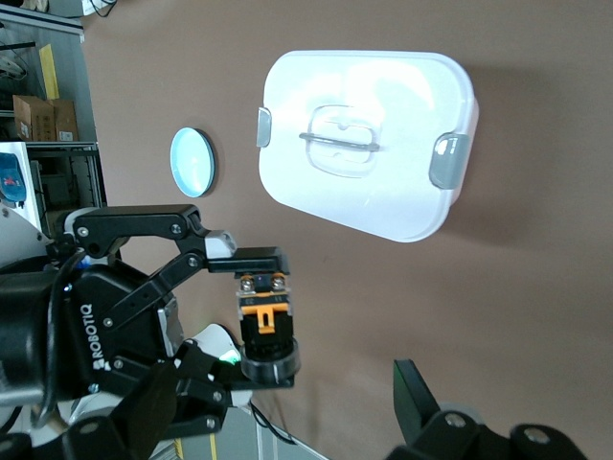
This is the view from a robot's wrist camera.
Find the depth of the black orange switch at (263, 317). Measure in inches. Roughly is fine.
Roughly 8 inches.
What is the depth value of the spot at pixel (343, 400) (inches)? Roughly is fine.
Somewhere near 33 inches.
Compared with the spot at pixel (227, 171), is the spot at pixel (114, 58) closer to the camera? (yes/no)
no
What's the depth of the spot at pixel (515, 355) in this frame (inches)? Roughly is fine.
It's 23 inches away.
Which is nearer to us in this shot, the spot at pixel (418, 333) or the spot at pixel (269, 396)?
The spot at pixel (418, 333), I think.
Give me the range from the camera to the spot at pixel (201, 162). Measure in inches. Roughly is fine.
The depth is 39 inches.
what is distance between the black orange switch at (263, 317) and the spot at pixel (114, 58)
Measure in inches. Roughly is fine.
That's roughly 51 inches.
